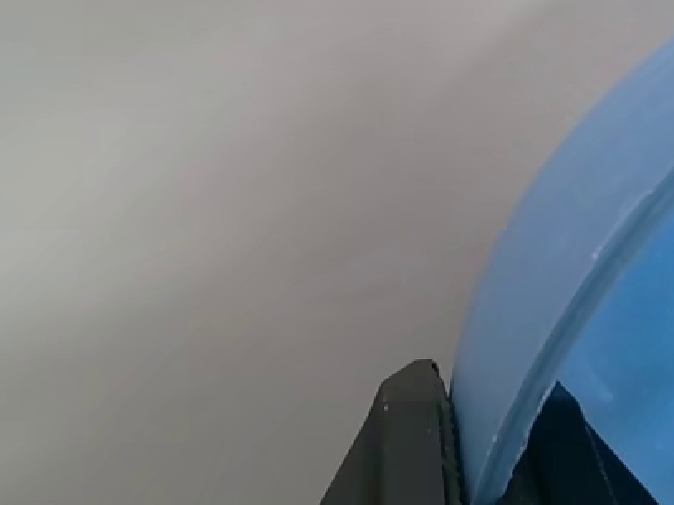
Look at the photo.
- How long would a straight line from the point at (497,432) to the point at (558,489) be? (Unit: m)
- 0.008 m
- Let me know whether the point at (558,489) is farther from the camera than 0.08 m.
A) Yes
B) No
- B
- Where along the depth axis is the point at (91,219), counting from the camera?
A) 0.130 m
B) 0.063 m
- A
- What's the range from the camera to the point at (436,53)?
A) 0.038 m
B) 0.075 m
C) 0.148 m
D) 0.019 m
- C
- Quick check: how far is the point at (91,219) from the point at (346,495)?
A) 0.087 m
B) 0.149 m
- A
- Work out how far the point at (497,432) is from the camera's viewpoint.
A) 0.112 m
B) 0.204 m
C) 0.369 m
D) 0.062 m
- D
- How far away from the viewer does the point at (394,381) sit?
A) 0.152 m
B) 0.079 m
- B
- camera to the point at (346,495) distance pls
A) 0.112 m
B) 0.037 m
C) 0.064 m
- C
